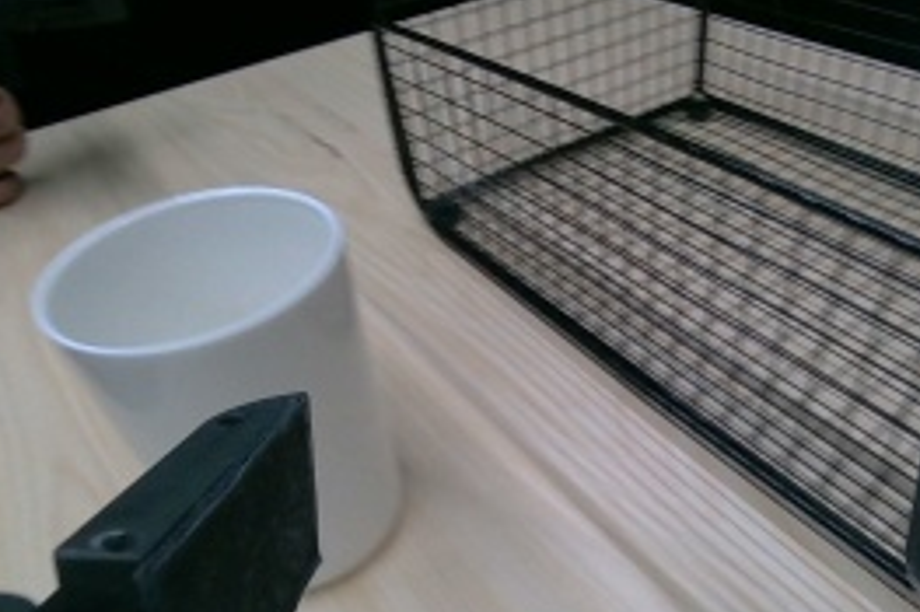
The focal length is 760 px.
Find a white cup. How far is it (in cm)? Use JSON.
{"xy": [190, 302], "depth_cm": 22.2}
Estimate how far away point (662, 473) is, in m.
0.259
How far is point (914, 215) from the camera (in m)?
0.363
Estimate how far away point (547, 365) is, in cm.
30.4
